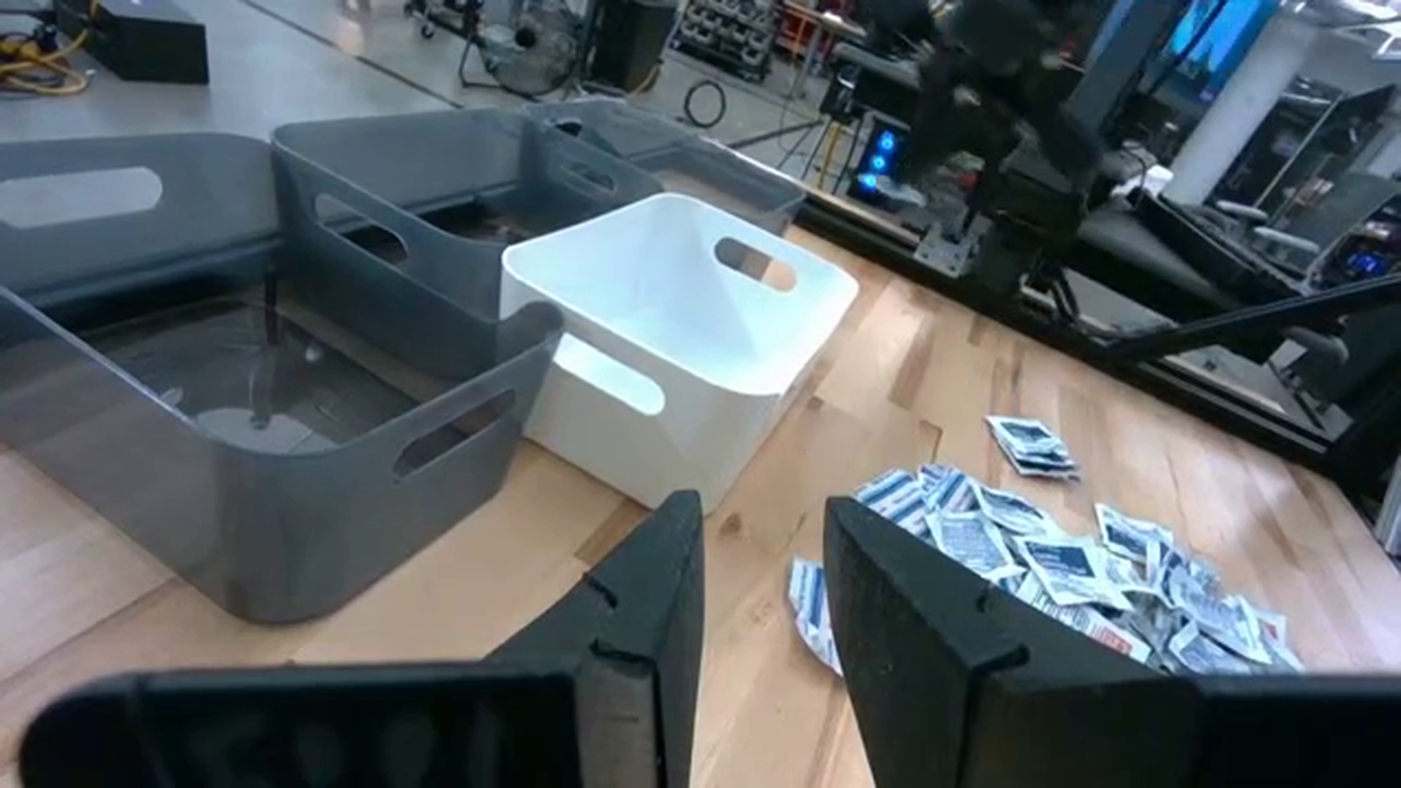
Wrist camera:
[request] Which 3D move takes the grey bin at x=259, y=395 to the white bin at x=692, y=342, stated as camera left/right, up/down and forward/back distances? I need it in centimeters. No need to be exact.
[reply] right: 21, up: 4 and forward: 14
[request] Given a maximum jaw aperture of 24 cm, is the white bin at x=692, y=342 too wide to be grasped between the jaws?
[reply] No
